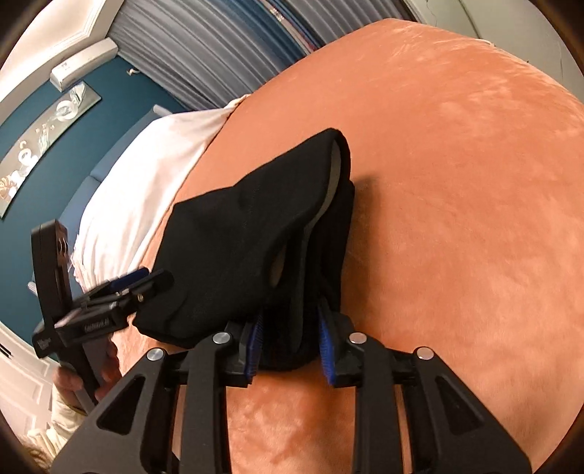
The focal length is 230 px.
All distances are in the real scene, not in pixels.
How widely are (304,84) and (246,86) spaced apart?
5.072 feet

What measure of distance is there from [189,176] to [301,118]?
0.67 metres

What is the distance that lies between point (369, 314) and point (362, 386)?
8.7cm

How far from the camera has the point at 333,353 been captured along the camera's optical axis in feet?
0.23

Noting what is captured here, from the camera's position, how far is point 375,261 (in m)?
0.15

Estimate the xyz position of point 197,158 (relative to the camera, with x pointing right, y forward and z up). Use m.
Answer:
(-0.460, 0.993, 0.383)

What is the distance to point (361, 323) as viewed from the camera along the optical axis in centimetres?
13.2

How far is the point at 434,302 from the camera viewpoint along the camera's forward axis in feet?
0.36

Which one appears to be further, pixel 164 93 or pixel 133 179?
pixel 164 93

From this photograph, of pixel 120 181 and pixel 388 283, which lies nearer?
pixel 388 283

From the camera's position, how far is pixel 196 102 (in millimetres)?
1959

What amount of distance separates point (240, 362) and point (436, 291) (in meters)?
0.11

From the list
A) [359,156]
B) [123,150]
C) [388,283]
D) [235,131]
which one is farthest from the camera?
[123,150]

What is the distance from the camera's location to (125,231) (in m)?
0.75

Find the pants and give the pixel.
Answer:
[248, 237]

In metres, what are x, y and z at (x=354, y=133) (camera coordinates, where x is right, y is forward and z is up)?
(0.083, 0.265, 0.134)

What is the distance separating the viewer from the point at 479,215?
112mm

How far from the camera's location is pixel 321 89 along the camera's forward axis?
1.521 feet

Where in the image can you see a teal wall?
(109, 102)

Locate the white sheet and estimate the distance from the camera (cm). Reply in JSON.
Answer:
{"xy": [145, 175], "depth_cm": 85.3}
